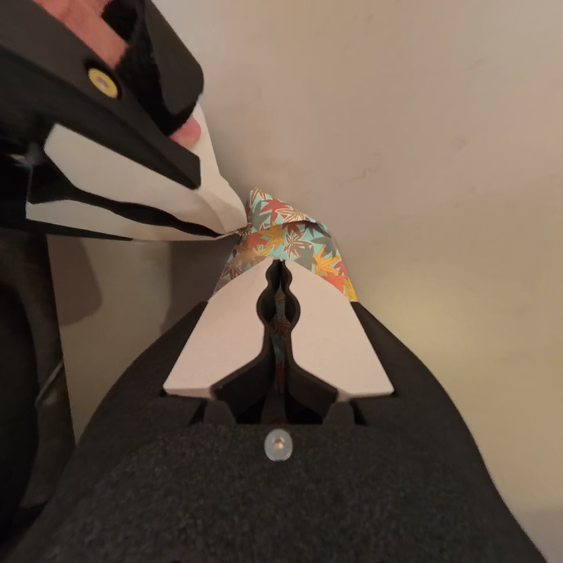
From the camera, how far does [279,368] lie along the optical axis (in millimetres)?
147

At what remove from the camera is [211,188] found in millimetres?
98

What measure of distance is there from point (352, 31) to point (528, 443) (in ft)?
0.846

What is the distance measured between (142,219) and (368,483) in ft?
0.397

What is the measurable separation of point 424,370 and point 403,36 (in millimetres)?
188

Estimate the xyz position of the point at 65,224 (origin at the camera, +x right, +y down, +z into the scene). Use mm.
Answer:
(-93, -25, 102)

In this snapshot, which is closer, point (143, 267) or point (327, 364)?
point (327, 364)

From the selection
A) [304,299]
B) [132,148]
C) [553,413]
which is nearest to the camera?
[132,148]

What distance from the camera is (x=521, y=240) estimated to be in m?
0.131

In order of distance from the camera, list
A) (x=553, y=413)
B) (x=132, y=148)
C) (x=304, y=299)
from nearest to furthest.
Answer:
1. (x=132, y=148)
2. (x=304, y=299)
3. (x=553, y=413)

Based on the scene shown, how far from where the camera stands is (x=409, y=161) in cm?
13.9

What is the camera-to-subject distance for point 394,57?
14.1 centimetres

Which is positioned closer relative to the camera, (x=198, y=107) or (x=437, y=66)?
(x=198, y=107)

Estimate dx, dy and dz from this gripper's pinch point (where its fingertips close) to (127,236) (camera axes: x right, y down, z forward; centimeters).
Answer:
(-7.6, -1.2, -2.5)

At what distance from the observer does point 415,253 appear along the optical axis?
138mm

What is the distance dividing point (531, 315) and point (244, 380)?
6.37 inches

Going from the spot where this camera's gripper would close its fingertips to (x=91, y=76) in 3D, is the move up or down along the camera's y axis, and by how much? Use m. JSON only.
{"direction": "up", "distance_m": 0.038}

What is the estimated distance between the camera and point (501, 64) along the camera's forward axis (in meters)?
0.133

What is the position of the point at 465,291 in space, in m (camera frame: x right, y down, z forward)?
(0.105, 0.006, 0.135)

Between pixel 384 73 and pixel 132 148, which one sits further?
pixel 384 73

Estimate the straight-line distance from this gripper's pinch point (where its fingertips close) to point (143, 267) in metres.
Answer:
0.094

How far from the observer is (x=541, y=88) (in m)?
0.130

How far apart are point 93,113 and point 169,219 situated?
59mm

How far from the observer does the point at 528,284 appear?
0.130m

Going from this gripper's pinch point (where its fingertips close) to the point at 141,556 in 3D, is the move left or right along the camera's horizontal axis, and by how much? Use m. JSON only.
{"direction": "left", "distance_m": 0.021}

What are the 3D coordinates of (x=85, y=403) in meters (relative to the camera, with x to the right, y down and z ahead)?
(-0.135, 0.084, 0.162)

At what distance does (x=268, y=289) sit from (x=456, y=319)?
11.3 centimetres
